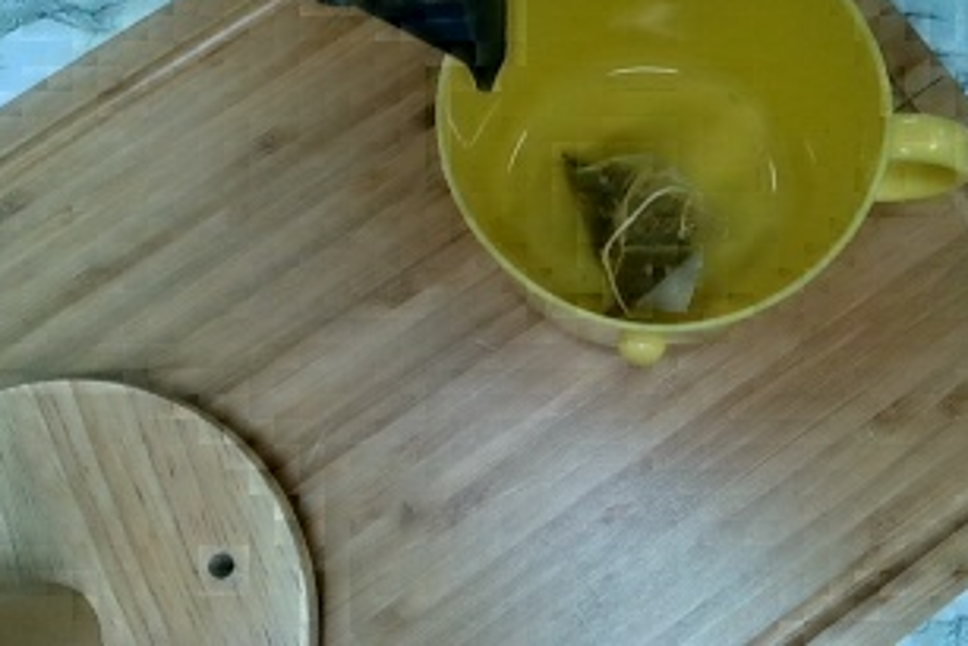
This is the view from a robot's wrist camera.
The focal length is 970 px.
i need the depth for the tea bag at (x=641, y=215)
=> around 0.294m
